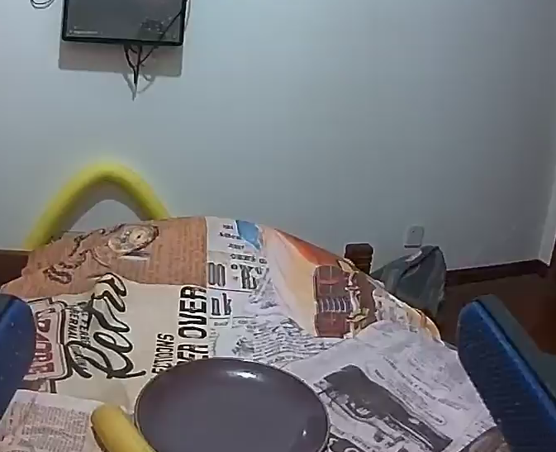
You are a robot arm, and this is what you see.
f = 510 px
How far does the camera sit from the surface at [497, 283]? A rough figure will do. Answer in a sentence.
In this image, the depth of the surface at [497, 283] is roughly 8 ft.
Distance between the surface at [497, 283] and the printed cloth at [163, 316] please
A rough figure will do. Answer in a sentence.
A string stretched from the surface at [497, 283] to the printed cloth at [163, 316] would measure 7 ft.
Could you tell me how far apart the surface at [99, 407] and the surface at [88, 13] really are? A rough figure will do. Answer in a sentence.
Taking depth into account, the surface at [99, 407] and the surface at [88, 13] are 4 ft apart.
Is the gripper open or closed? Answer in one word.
Open
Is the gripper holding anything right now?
No, the blue jaws are wide apart with nothing held between them.
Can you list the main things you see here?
Plate, yellow object, printed cloth, yellow foam-like tube, wall-mounted screen, plastic bag, wall outlet
